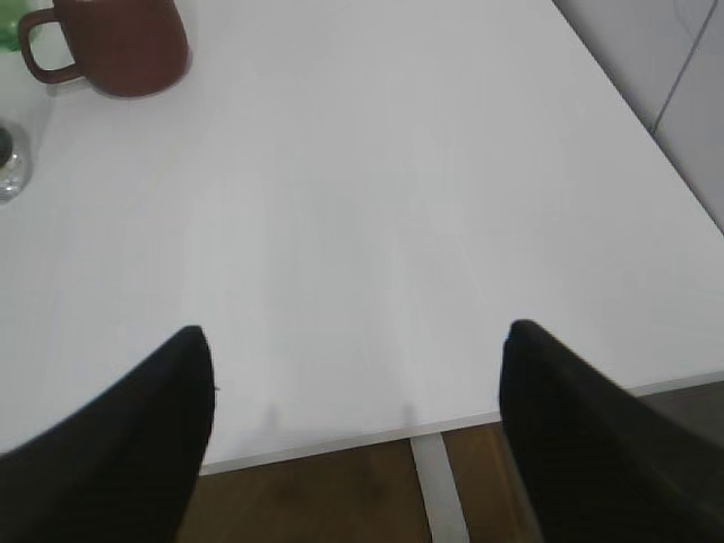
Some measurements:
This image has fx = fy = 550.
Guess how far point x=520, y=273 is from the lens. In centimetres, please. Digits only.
35
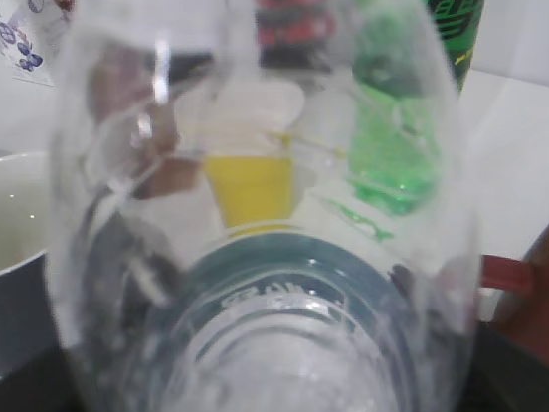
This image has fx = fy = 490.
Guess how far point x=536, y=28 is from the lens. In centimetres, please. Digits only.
37
